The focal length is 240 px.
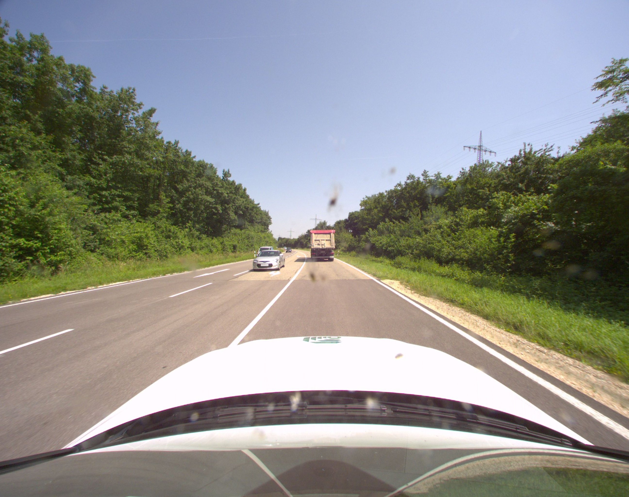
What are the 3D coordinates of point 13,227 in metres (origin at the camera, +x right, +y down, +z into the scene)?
(-13.59, -0.86, 10.48)

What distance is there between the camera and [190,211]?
3834 cm

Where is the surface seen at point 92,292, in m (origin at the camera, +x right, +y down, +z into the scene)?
(-8.31, 1.64, 8.63)

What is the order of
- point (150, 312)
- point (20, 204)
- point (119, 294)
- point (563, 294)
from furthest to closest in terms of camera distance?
point (20, 204)
point (119, 294)
point (563, 294)
point (150, 312)

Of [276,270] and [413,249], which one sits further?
[413,249]

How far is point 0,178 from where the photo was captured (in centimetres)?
999

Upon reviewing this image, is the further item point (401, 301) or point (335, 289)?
point (335, 289)

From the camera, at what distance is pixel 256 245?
53927mm

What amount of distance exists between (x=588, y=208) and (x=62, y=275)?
72.6ft

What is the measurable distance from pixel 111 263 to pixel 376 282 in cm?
1754

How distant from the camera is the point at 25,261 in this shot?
1148cm

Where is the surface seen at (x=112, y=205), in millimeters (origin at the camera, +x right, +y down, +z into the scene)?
(-22952, -4518, 26146)

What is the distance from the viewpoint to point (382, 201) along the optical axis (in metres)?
41.7

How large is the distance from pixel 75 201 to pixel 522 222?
24365 millimetres

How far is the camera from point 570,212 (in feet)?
25.9

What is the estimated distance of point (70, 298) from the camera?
24.6ft

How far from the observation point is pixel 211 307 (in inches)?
245

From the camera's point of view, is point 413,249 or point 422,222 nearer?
point 413,249

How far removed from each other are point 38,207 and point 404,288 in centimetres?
1721

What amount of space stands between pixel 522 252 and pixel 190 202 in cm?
4093

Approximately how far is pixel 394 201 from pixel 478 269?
106ft

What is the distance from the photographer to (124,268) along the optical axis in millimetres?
14521

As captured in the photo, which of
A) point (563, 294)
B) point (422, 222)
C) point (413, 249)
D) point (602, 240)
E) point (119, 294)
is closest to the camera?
point (563, 294)
